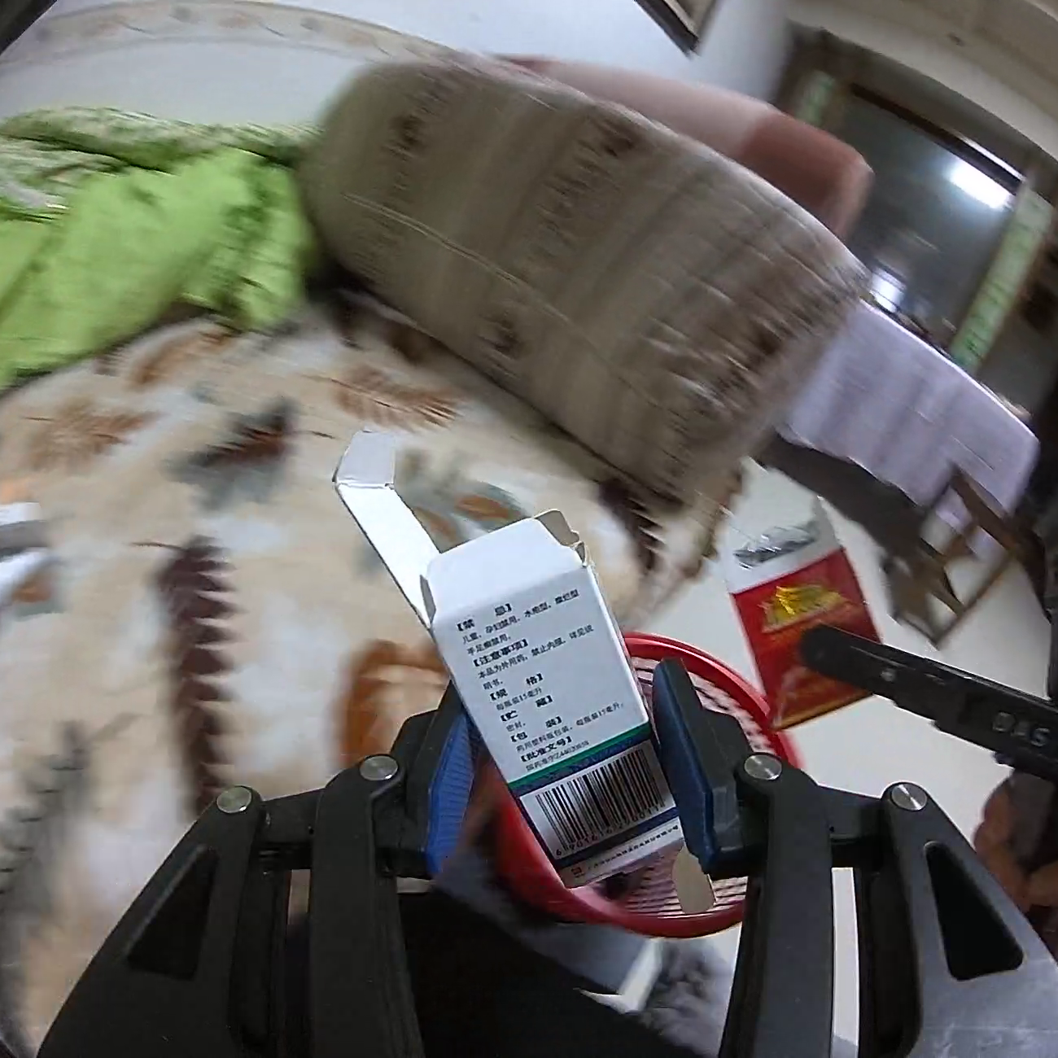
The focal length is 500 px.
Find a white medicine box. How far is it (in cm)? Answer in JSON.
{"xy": [539, 652], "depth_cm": 9.6}
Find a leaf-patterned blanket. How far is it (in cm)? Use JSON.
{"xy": [166, 652], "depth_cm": 21.1}
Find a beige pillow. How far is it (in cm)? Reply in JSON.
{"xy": [573, 285], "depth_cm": 45.3}
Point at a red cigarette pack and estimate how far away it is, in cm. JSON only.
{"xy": [804, 603], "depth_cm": 18.2}
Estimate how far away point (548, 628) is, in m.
0.097
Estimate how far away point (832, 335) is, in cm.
38.4
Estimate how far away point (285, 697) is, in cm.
22.7
